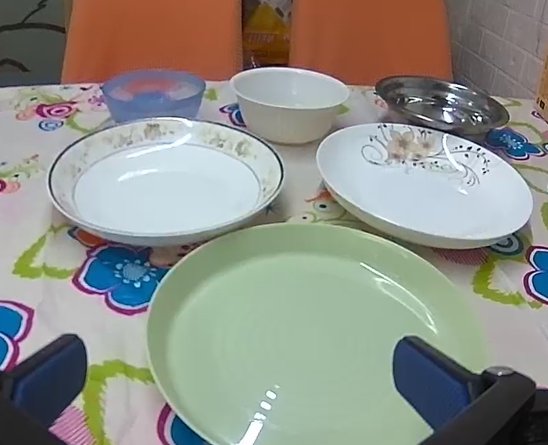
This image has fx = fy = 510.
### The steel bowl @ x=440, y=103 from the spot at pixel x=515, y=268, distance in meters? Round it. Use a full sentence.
distance from the steel bowl @ x=440, y=103 to the spot at pixel x=515, y=268 is roughly 0.25 m

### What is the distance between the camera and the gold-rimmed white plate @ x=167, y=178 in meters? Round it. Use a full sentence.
Along the camera's viewing axis, the gold-rimmed white plate @ x=167, y=178 is 0.40 m out.

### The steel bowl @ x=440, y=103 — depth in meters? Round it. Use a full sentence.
Looking through the camera, the steel bowl @ x=440, y=103 is about 0.54 m away.

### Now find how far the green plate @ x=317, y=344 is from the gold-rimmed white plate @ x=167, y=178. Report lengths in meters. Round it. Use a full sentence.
The real-world distance between the gold-rimmed white plate @ x=167, y=178 and the green plate @ x=317, y=344 is approximately 0.20 m.

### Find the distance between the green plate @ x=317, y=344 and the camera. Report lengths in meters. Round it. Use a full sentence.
The distance between the lens and the green plate @ x=317, y=344 is 0.28 m.

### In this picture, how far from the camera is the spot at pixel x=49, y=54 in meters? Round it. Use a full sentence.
The spot at pixel x=49, y=54 sits 1.46 m from the camera.

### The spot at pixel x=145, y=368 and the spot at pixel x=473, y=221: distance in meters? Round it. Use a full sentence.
In the real scene, the spot at pixel x=145, y=368 and the spot at pixel x=473, y=221 are separated by 0.28 m, point to point.

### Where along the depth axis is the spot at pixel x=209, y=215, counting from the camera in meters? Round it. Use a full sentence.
The camera is separated from the spot at pixel x=209, y=215 by 0.37 m.

